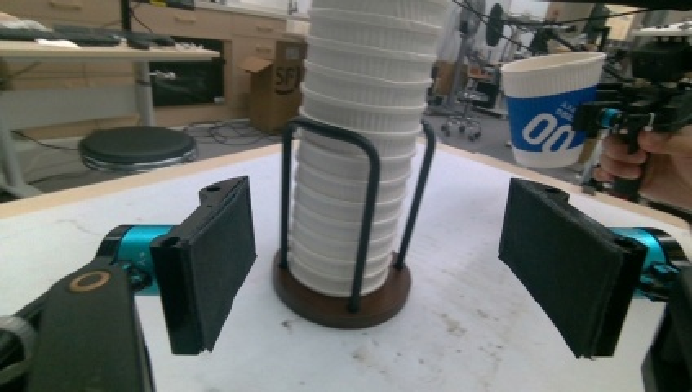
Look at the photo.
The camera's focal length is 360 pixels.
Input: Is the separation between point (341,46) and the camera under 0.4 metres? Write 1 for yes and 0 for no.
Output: 1
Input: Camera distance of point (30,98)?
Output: Depth: 1.40 metres.
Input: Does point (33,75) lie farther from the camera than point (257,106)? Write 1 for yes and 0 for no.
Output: 0
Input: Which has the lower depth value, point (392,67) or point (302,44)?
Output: Going with point (392,67).
